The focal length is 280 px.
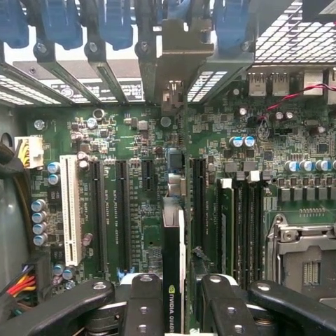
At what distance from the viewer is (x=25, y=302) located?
0.631 ft

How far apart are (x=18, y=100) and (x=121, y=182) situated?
0.305ft

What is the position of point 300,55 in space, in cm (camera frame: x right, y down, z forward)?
(8.1, -6.9, 16.9)

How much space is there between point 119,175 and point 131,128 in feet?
0.13

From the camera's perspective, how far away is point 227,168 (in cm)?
22.1

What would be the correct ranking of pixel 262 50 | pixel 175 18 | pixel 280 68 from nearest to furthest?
pixel 175 18, pixel 262 50, pixel 280 68

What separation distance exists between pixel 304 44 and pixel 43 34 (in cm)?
12.9

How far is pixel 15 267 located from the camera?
20.4 cm

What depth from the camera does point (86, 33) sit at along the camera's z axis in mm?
104

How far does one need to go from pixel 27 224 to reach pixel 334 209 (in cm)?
25.2

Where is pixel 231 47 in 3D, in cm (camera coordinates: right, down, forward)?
(2.5, -4.8, 11.0)

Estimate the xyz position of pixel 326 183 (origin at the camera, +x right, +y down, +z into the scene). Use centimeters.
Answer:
(13.2, 1.3, 22.9)

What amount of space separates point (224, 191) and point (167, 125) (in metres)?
0.07

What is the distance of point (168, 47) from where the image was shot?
0.10 metres

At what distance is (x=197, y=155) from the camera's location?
22.4cm

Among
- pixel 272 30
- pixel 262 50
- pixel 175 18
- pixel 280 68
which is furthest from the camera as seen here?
pixel 280 68

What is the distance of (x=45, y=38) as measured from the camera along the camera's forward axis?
0.342 feet

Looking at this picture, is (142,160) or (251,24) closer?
(251,24)

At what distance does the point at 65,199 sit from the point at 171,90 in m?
0.12

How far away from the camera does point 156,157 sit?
222mm

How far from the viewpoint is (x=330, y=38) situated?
141 mm

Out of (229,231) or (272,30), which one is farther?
(229,231)
